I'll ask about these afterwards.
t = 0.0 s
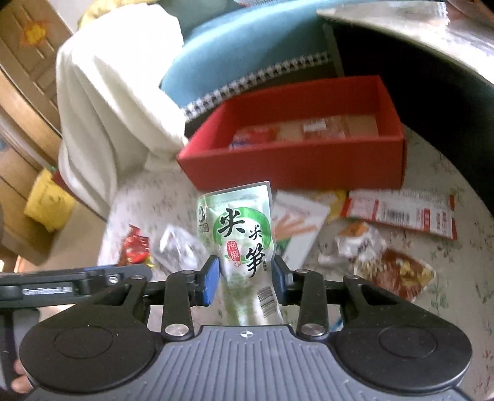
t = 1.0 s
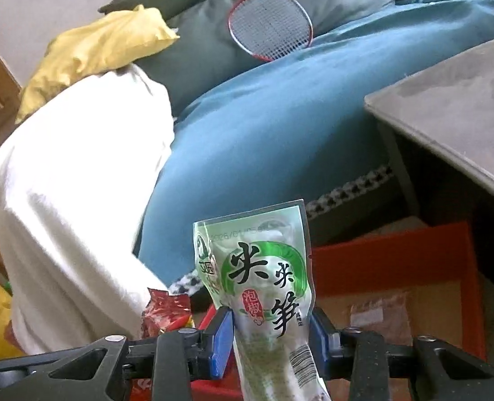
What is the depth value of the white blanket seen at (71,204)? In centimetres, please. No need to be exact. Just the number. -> 36
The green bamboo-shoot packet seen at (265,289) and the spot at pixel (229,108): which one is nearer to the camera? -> green bamboo-shoot packet seen at (265,289)
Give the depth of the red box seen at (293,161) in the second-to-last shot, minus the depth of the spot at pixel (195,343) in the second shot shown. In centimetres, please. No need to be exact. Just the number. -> 14
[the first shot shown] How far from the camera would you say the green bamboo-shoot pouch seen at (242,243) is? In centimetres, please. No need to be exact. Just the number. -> 13
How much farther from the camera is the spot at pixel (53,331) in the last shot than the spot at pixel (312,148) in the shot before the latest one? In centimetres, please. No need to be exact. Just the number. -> 24
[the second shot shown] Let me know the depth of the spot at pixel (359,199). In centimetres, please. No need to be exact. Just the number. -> 40
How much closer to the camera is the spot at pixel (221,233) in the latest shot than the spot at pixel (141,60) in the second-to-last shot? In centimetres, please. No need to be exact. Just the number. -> 21
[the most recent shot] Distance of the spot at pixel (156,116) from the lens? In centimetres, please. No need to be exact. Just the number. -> 69
